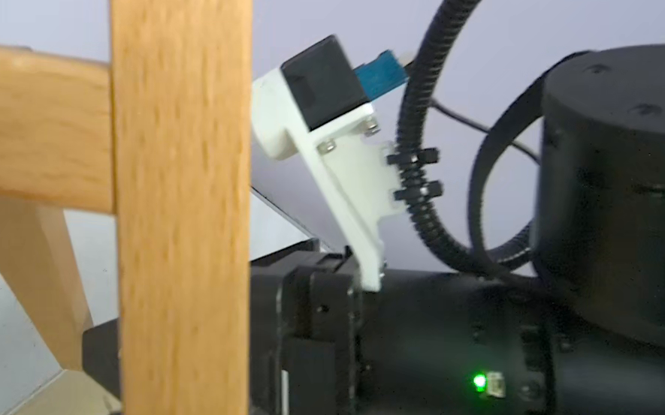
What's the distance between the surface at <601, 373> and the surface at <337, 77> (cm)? Around 12.0 centimetres.
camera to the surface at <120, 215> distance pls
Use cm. The depth is 6.4 centimetres.
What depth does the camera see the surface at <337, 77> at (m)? The surface at <337, 77> sits about 0.201 metres away.
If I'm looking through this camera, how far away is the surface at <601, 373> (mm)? About 184 millimetres.
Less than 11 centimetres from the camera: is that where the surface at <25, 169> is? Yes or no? Yes
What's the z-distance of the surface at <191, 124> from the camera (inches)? It's about 2.5 inches away.
